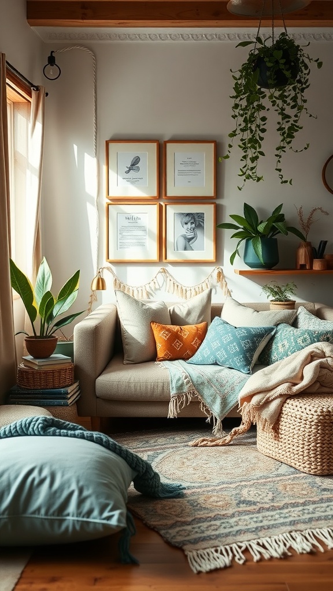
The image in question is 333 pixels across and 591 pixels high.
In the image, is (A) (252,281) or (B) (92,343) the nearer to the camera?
(B) (92,343)

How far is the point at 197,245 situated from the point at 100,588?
2.81 metres

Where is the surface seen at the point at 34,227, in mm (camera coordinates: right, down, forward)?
(-873, -455, 3939)

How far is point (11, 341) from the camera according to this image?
11.1 ft

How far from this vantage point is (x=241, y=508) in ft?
7.72

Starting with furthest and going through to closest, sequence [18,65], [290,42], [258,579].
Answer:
[18,65]
[290,42]
[258,579]

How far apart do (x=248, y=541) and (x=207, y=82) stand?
321cm

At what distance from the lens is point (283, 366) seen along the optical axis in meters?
3.03

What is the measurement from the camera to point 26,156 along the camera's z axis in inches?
159

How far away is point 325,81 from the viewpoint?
423 centimetres

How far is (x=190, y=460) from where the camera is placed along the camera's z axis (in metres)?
2.93

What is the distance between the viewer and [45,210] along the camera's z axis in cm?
429

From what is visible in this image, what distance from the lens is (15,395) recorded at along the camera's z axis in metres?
3.19

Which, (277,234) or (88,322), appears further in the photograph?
(277,234)

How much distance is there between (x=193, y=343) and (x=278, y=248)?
1.10 m

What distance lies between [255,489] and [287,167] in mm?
2514

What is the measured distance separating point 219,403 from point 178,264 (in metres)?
1.38

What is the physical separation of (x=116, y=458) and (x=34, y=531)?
428mm

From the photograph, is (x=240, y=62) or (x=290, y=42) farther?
(x=240, y=62)

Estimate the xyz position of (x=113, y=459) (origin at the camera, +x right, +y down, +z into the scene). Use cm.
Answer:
(-20, 61, 220)

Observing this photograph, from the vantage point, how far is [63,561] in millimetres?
1967

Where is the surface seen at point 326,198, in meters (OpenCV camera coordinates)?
(1.16, -0.70, 4.29)

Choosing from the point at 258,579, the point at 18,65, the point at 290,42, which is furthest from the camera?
the point at 18,65
